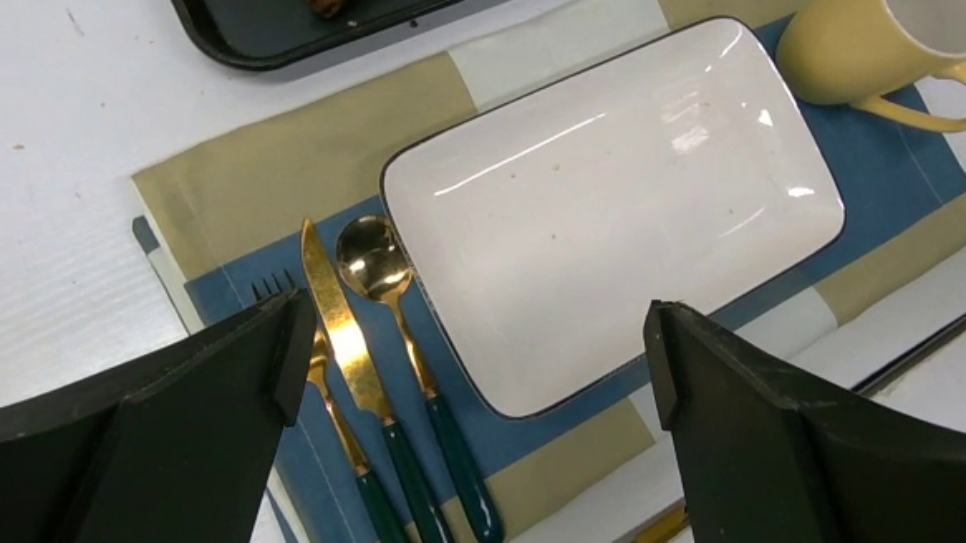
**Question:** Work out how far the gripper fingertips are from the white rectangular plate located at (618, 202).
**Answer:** 24.2cm

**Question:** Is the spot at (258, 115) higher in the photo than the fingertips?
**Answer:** yes

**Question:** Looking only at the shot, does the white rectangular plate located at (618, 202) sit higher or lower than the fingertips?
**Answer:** higher

